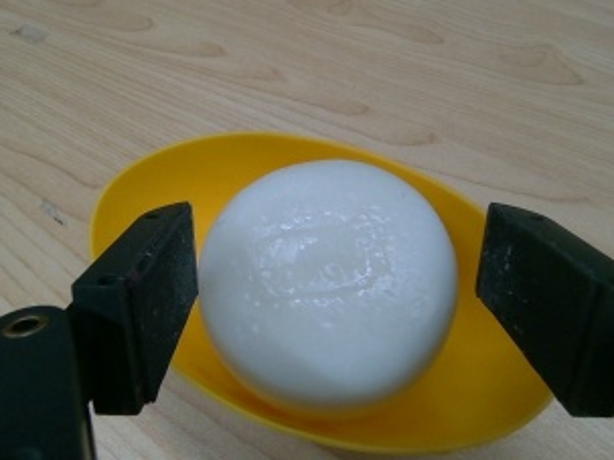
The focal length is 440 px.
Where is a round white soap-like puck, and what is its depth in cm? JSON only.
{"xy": [327, 278], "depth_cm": 10.3}
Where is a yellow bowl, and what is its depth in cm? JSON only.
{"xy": [479, 394], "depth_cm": 10.1}
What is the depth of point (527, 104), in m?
0.201
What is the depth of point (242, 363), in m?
0.099
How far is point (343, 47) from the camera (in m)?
0.226
